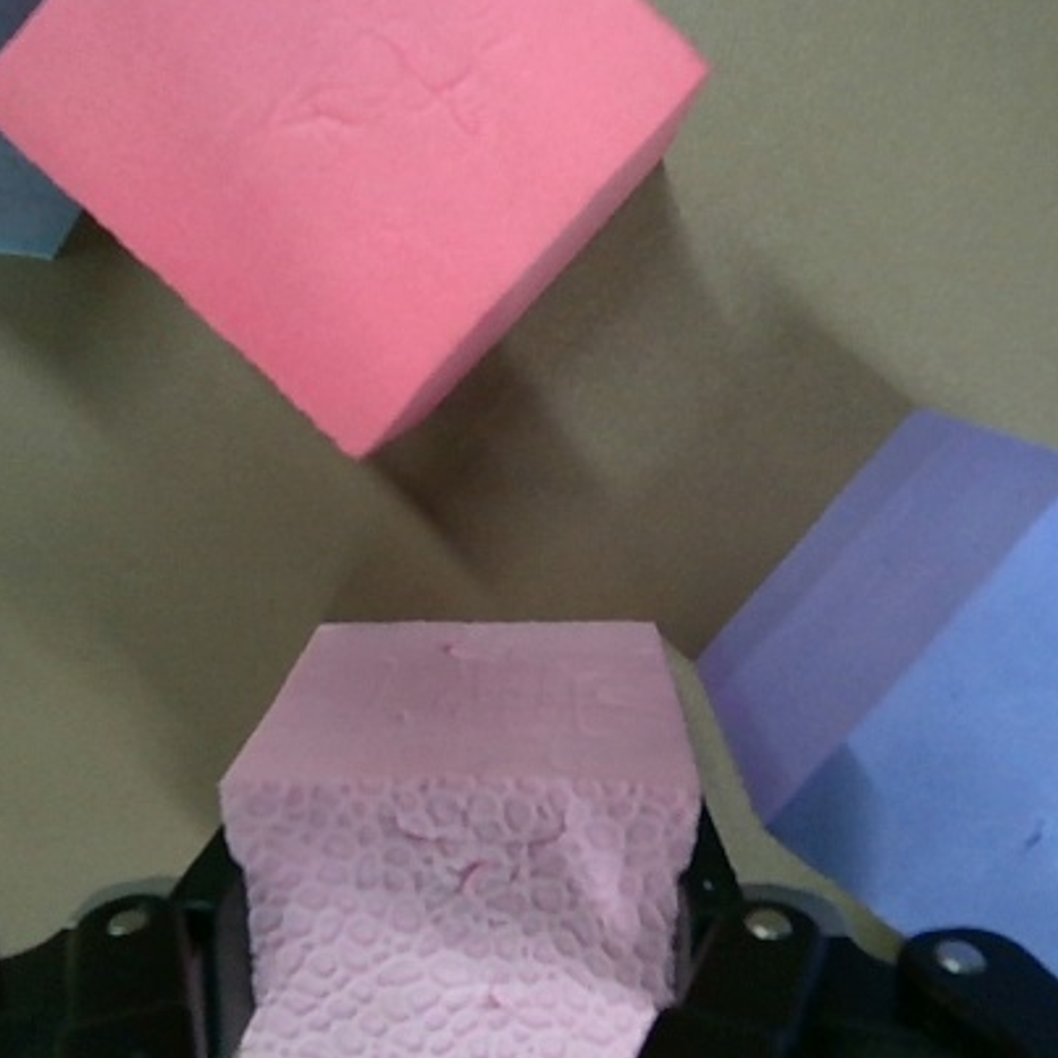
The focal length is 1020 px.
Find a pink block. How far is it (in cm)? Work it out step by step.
Position in the image: (463, 799)
Opposite edges: (240, 862), (686, 862)
Size in the image = 686 - 240 = 446 px
Actual size ~ 5.4 cm
Distance from the camera = focal length * actual size / size in the image = 1020 * 5.4 / 446 = 12.3 cm
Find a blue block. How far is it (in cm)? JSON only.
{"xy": [1006, 712], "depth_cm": 12.3}
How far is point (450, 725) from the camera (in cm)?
13.4
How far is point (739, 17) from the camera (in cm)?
16.6
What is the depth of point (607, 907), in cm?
12.3
